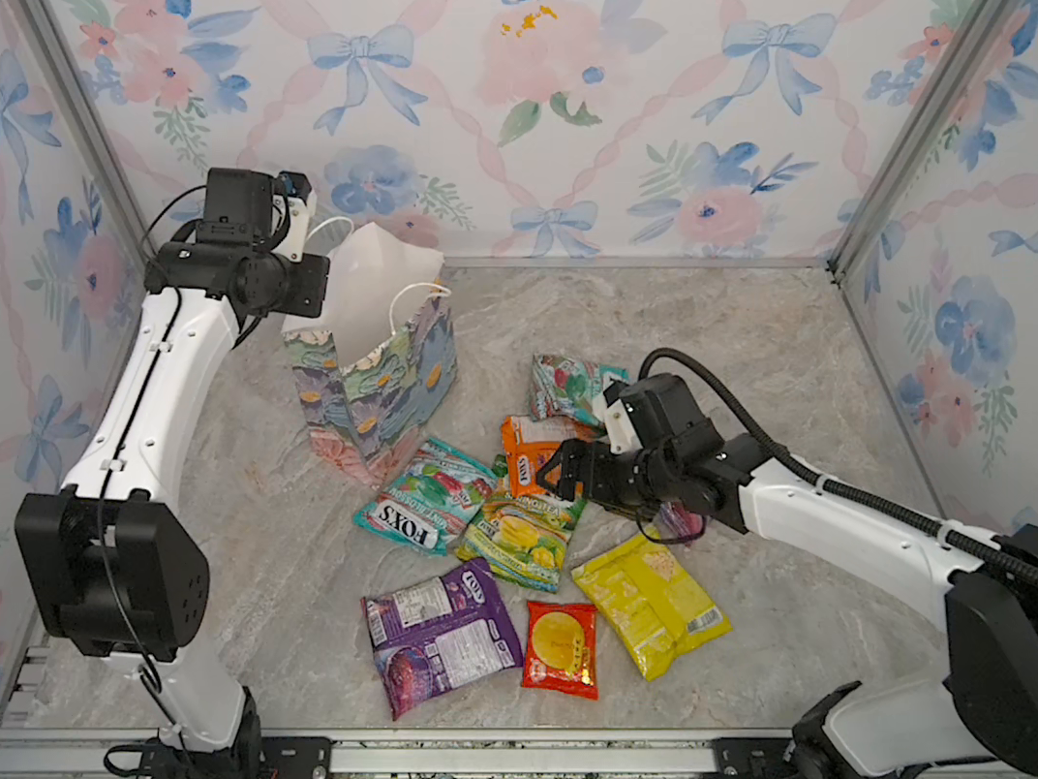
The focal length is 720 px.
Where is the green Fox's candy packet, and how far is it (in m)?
(433, 505), 0.914 m
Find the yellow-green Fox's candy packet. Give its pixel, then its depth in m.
(522, 541), 0.888 m
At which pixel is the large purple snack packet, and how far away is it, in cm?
(436, 636), 82.0 cm
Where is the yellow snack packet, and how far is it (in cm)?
(664, 611), 83.9 cm
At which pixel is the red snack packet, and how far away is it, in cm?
(561, 638), 83.5 cm
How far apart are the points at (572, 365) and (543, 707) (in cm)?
45.9
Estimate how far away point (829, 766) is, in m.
0.656
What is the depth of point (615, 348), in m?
1.128
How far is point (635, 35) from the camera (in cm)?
96.3
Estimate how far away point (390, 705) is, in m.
0.786
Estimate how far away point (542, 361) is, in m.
1.068
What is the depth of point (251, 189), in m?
0.652
